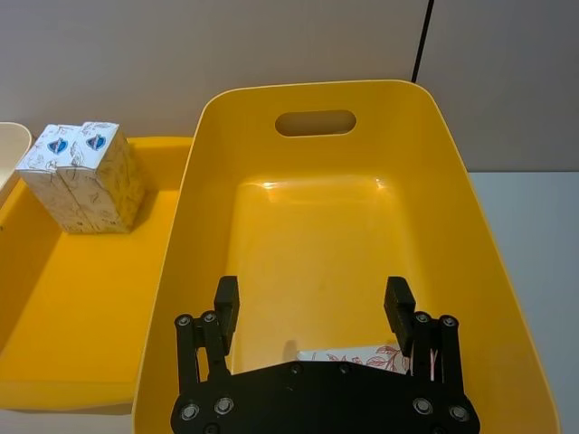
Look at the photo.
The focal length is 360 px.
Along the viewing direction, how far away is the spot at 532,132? 36.0 centimetres
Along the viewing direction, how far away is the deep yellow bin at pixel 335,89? 32.8 centimetres
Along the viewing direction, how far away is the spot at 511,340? 19.4 centimetres
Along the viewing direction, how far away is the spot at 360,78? 32.5 centimetres
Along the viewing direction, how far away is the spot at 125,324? 32.0 centimetres
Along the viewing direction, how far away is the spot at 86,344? 31.0 centimetres
